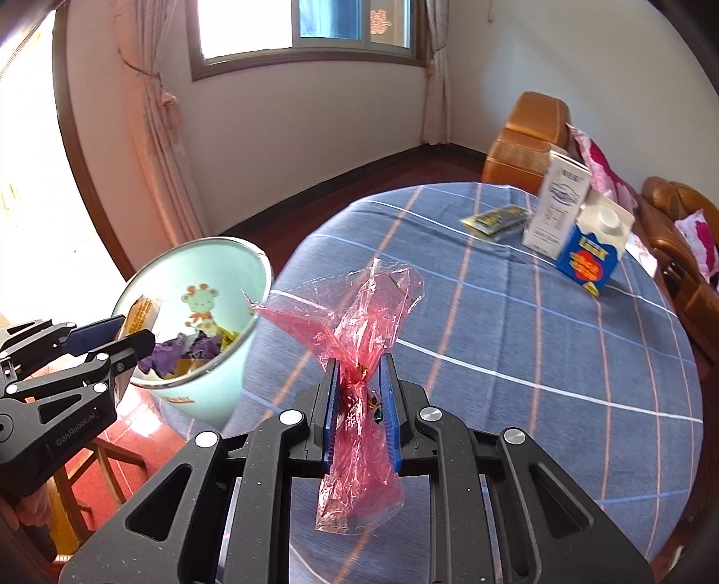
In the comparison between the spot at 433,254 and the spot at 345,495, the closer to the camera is the spot at 345,495.
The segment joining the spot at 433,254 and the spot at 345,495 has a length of 0.25m.
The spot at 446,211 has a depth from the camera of 0.35m.
